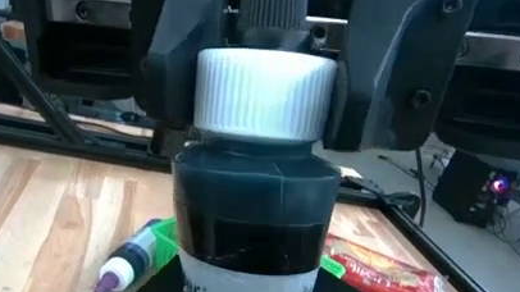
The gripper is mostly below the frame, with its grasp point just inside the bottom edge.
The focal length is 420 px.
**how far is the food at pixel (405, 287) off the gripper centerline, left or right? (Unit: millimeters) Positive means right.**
+209

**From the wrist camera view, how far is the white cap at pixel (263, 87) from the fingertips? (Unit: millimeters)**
54

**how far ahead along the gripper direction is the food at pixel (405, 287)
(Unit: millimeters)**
301

